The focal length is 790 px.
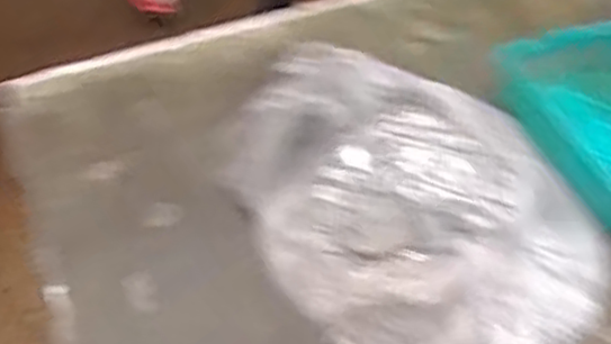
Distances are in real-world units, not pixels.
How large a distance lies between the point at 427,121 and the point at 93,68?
84.1 cm

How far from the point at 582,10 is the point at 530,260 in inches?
32.33

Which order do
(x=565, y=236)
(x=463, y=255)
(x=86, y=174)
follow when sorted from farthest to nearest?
(x=86, y=174) → (x=565, y=236) → (x=463, y=255)

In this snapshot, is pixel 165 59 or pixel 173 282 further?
pixel 165 59

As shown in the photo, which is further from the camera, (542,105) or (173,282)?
(542,105)

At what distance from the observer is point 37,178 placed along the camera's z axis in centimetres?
177.8

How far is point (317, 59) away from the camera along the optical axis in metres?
1.743

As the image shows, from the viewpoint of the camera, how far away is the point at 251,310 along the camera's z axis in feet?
5.131

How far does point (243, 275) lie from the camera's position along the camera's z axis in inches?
62.65

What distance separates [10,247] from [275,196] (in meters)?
0.597

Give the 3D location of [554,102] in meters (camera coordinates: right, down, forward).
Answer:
(0.593, -0.165, 1.906)

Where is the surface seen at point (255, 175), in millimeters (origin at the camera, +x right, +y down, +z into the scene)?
(-102, 8, 1622)

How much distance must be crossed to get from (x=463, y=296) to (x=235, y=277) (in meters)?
0.477

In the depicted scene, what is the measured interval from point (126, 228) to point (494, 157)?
779 mm

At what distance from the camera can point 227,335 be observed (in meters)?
1.553

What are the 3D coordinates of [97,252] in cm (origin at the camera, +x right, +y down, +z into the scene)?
(-43.2, 16.7, 163.1)

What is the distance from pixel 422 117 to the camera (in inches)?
66.62

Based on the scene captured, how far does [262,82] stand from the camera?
5.539 ft

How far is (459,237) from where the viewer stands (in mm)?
1385

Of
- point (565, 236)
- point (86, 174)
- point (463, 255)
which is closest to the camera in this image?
point (463, 255)

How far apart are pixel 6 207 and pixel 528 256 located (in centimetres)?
112.8

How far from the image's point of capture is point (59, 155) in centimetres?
179.9
